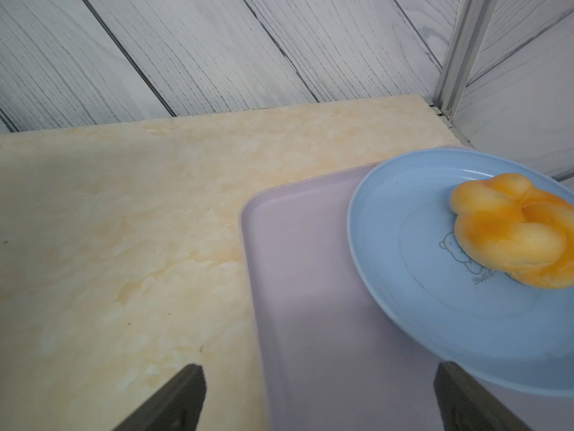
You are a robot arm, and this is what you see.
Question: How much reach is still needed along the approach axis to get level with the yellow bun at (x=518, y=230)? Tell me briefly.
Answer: Estimated 8.1cm.

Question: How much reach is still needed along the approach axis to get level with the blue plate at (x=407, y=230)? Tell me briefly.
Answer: Estimated 11.9cm.

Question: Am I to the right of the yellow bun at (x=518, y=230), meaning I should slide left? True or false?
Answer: false

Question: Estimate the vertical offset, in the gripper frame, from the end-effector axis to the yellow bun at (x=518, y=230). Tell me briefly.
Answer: A correction of 1.5cm up.

